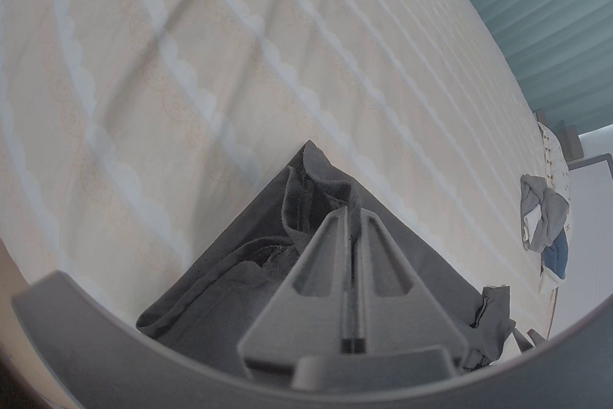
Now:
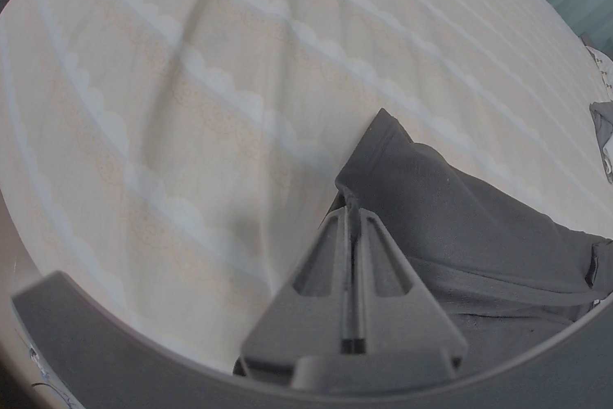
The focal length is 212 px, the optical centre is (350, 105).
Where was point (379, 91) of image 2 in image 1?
[317, 120]
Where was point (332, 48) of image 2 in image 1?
[289, 73]
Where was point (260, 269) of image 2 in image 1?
[178, 241]
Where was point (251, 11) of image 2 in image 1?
[231, 18]
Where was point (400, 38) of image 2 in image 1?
[352, 78]
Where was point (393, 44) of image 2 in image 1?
[344, 82]
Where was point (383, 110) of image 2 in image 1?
[311, 141]
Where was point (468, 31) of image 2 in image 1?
[419, 86]
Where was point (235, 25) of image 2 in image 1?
[213, 27]
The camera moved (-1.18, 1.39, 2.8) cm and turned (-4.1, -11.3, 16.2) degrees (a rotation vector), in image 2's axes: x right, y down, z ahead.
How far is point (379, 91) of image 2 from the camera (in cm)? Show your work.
Match in image 1: (317, 120)
Lens distortion: small
With the camera's turn undone = (317, 120) rotated by (4.1, 11.3, -16.2) degrees = (362, 108)
Shift in x = 362 - 379 = -17 px
Pixels from centre = 362 - 350 = 12 px
Depth = (focal length × move right - pixels from centre × move ahead) / shift = (212 × (-1.18) - 12 × 2.8) / (-17) = (-250.16 - 33.6) / (-17) = -283.76 / (-17) = 16.7 cm
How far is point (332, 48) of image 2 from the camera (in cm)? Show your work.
Match in image 1: (289, 73)
Lens distortion: small
With the camera's turn undone = (289, 73) rotated by (4.1, 11.3, -16.2) degrees = (323, 71)
Shift in y = 71 - 48 = 23 px
Pixels from centre = 71 - 105 = -34 px
Depth = (focal length × move down - pixels from centre × move ahead) / shift = (212 × 1.39 - (-34) × 2.8) / 23 = (294.68 - (-95.2)) / 23 = 389.88 / 23 = 17.0 cm
